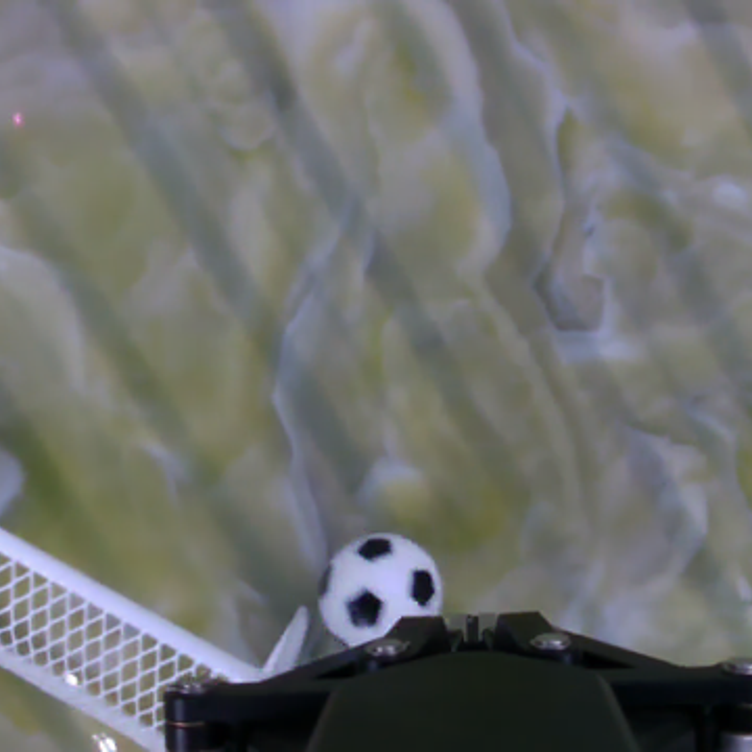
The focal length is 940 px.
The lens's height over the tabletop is 0.287 metres.
